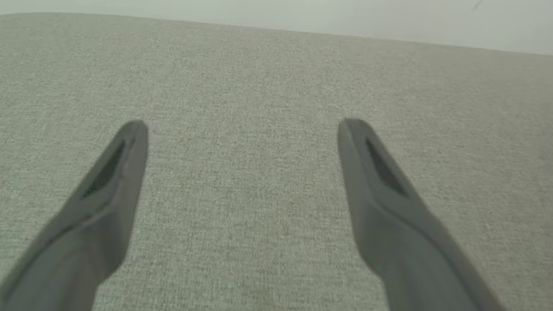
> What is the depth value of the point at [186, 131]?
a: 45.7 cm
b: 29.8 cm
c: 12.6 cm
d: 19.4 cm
b: 29.8 cm
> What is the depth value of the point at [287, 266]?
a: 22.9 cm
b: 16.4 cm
a: 22.9 cm
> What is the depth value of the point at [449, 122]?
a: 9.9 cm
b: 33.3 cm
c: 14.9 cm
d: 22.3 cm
b: 33.3 cm
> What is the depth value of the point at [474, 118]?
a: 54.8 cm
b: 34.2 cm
b: 34.2 cm
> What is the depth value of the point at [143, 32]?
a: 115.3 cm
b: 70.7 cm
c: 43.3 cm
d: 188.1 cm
c: 43.3 cm
